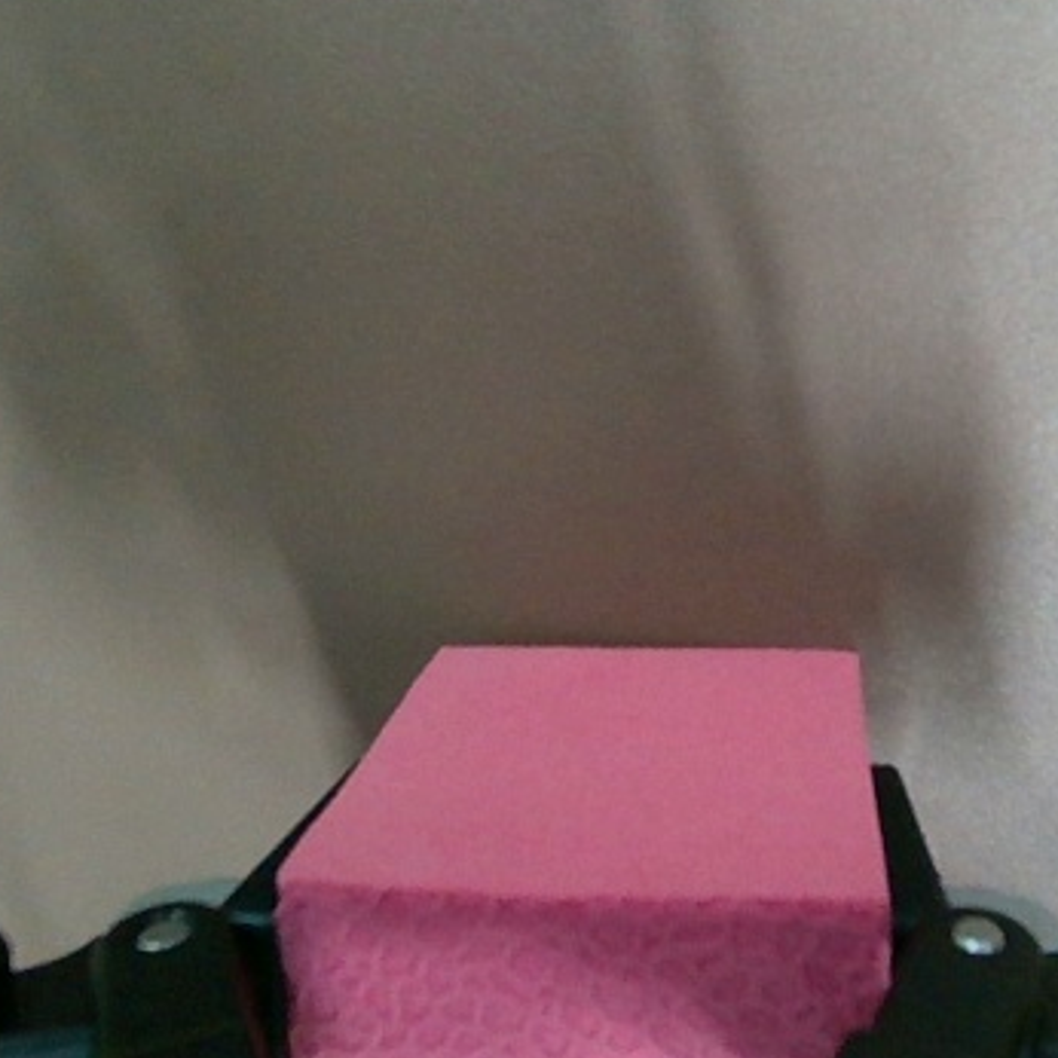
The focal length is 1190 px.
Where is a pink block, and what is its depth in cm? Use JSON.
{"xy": [582, 900], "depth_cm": 11.3}
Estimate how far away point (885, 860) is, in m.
0.13
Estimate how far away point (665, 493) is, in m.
0.17
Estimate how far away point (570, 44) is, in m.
0.16
